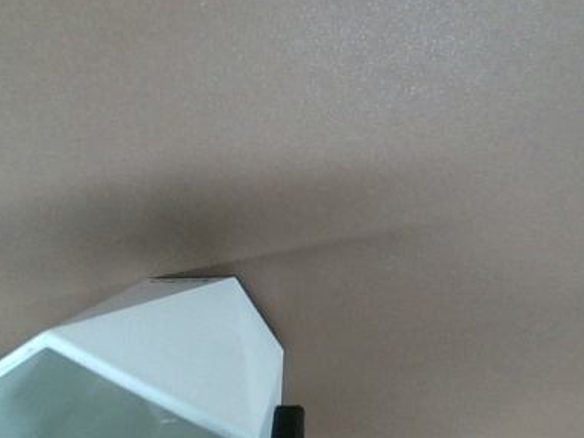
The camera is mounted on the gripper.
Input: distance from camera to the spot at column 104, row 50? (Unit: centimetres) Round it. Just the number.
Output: 20
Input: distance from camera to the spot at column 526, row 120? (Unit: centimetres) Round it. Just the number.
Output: 20
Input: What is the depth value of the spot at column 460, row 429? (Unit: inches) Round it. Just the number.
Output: 8
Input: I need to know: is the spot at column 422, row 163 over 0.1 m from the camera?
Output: yes
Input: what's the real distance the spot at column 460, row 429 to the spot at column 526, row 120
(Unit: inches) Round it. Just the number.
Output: 5
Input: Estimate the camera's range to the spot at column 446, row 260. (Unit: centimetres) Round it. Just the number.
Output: 21
